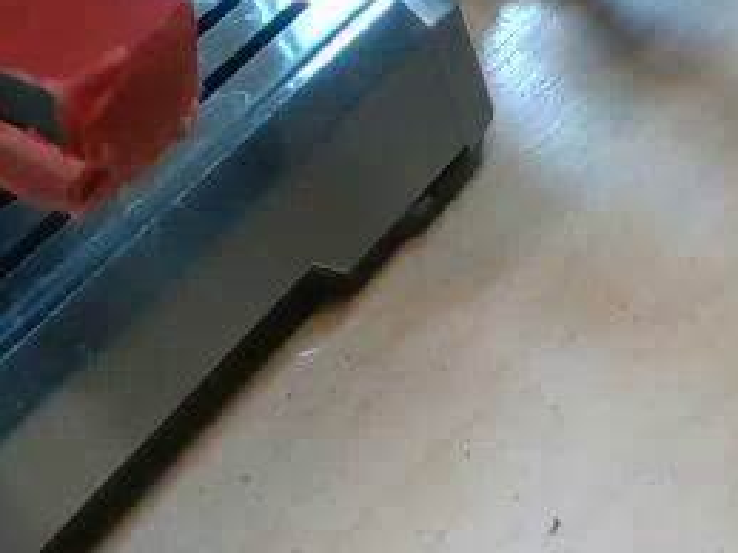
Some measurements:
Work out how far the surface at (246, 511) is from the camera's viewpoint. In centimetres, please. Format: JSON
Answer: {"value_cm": 37.5}
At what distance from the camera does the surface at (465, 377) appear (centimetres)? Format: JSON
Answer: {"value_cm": 40.0}
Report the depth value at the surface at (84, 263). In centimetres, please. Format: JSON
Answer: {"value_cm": 35.4}
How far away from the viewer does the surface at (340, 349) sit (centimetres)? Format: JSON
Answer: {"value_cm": 41.0}
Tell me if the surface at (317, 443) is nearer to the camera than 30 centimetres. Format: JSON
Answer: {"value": false}
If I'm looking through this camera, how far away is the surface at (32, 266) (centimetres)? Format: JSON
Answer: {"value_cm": 35.5}
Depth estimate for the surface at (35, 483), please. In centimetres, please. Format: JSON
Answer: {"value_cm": 33.7}
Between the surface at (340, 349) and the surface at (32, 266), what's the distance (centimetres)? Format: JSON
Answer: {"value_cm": 8.5}
